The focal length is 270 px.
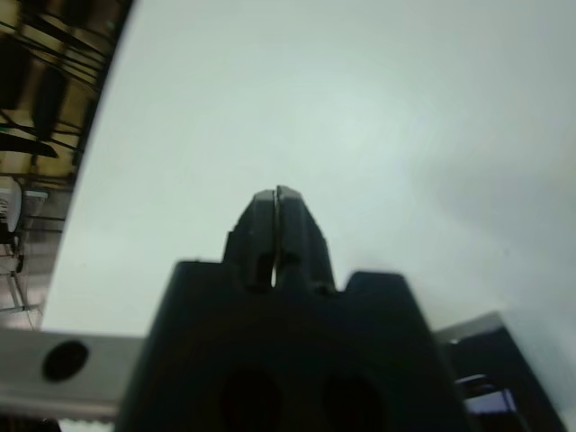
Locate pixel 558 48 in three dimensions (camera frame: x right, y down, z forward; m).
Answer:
(0.150, -0.090, 0.130)

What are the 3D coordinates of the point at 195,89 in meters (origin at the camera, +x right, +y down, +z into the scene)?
(-0.090, -0.147, 0.303)

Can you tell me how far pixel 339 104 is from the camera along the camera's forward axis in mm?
199

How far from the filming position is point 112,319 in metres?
0.369

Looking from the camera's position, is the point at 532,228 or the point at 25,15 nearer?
the point at 532,228

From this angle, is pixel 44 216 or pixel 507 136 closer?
pixel 507 136

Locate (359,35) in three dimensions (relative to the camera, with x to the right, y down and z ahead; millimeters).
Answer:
(63, -135, 196)

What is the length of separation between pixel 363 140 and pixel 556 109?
0.100m

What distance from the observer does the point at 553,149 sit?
12.9 cm

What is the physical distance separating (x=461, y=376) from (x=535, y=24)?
0.648 ft

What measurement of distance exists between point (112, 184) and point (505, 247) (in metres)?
0.455

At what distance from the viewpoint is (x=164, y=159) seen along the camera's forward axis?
326mm

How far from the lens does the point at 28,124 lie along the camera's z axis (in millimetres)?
2063

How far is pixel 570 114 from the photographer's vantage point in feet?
0.412

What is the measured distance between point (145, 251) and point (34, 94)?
101.34 inches

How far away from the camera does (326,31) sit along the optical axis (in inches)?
8.37

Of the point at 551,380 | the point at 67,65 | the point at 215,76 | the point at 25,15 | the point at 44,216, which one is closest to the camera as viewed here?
the point at 551,380

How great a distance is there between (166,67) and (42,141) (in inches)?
92.75

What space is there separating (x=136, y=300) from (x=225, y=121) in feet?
0.816

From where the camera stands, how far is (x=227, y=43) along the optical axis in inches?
11.02

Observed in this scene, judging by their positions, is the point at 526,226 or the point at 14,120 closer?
the point at 526,226

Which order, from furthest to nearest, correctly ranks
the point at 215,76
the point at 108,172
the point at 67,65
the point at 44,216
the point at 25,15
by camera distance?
the point at 44,216 > the point at 67,65 > the point at 25,15 > the point at 108,172 > the point at 215,76

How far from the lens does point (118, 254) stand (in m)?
0.373
